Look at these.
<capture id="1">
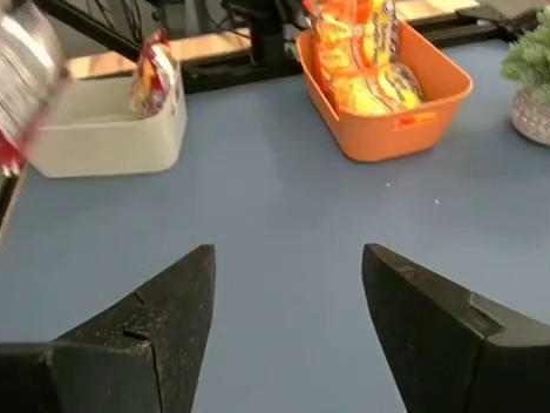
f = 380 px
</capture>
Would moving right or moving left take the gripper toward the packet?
left

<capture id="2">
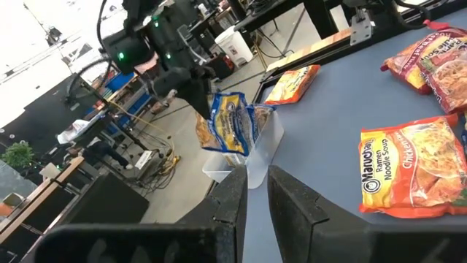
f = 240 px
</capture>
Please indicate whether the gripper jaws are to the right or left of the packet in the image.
left

